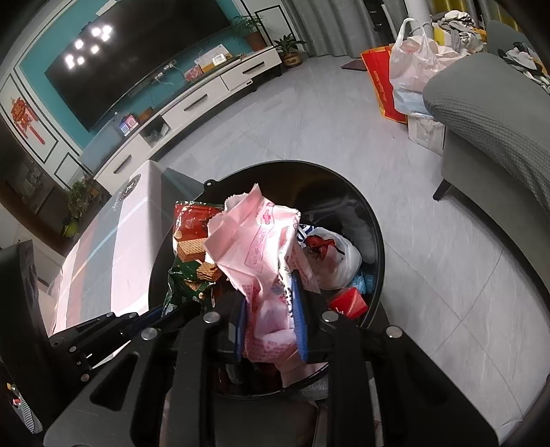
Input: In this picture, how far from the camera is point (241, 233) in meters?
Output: Maybe 0.13 metres.
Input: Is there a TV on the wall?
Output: Yes, a large dark TV is mounted on the wall.
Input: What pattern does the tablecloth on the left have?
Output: It has wide stripes in pale and muted colors.
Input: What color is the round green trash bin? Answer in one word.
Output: Black
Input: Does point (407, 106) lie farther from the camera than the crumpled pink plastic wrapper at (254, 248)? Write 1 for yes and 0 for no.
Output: 1
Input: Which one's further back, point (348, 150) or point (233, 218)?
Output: My answer is point (348, 150).
